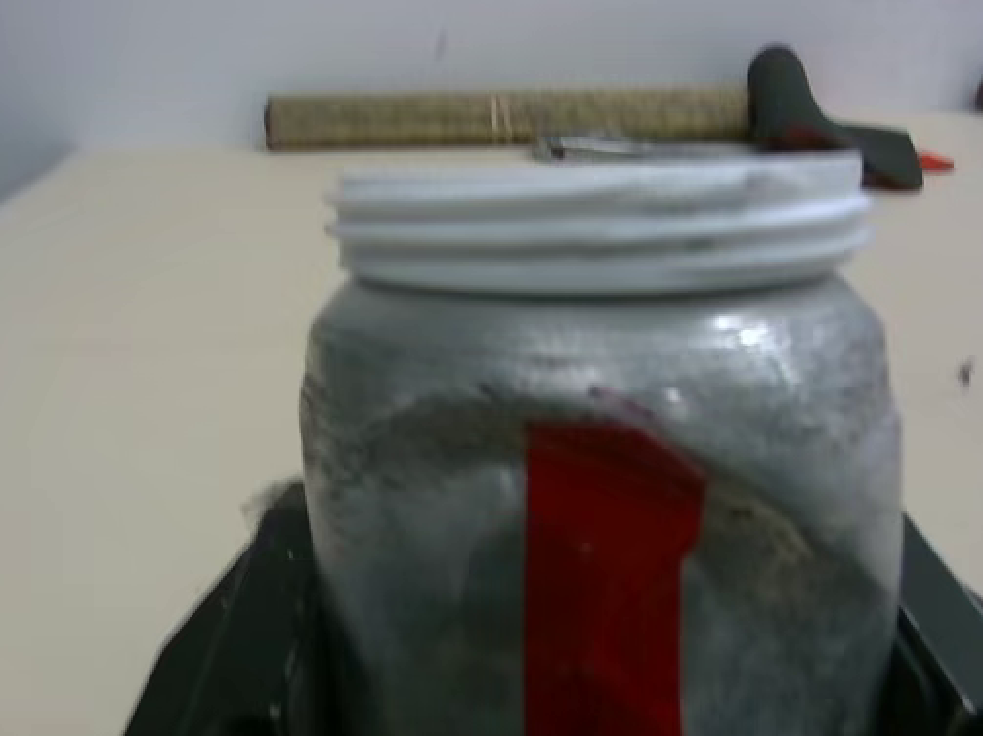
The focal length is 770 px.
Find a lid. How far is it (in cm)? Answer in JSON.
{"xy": [753, 221], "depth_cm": 5.7}
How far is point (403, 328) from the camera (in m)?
0.060
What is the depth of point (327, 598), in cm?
6.5
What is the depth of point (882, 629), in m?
0.060
